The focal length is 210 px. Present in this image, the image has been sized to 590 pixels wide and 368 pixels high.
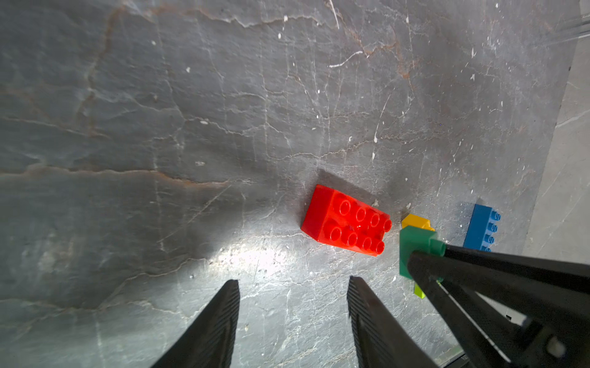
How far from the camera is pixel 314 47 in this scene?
0.413 ft

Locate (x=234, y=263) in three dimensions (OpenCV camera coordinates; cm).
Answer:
(-3.4, 4.7, 11.9)

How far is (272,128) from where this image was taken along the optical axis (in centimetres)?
11.9

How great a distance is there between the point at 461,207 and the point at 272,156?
0.941 ft

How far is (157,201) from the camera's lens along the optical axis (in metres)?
0.10

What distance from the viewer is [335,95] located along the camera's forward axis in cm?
13.9

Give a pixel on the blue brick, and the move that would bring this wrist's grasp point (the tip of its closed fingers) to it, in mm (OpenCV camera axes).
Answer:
[480,227], offset (261, 16, 193)

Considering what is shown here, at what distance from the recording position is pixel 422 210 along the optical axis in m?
0.22

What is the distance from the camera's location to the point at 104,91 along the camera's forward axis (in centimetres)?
8.1

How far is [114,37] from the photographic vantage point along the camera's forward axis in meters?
0.08

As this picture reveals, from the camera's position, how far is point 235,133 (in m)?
0.11

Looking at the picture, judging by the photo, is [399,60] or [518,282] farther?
[399,60]

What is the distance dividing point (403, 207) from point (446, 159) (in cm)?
8.7

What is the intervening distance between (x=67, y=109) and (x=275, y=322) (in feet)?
0.49

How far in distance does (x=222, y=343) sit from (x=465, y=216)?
0.34 m

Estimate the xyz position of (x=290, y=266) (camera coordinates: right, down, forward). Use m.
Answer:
(-0.002, 0.057, 0.140)

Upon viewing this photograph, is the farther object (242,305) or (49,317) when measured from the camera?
(242,305)

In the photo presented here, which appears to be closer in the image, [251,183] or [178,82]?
[178,82]
